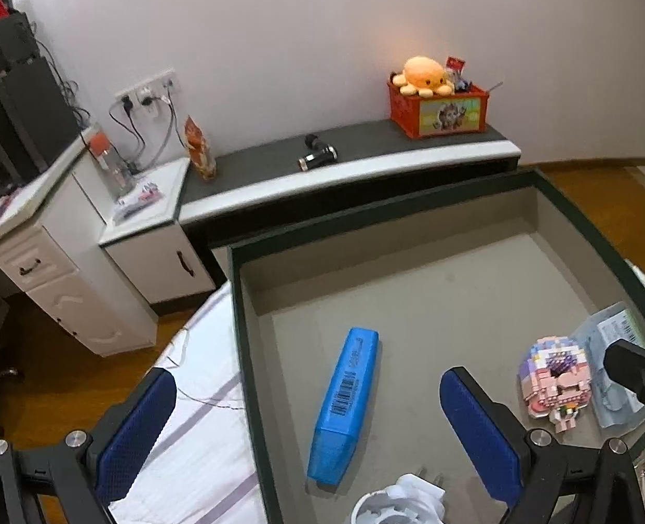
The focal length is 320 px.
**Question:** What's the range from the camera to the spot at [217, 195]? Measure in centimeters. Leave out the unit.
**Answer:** 93.7

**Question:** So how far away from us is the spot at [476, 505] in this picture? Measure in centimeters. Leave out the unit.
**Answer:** 12.7

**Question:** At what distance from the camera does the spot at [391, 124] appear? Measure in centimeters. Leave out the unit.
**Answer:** 109.9

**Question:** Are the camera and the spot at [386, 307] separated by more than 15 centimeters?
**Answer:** yes

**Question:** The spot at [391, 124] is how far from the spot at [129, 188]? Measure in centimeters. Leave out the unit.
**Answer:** 99.4

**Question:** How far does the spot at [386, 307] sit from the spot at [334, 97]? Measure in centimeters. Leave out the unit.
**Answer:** 104.6

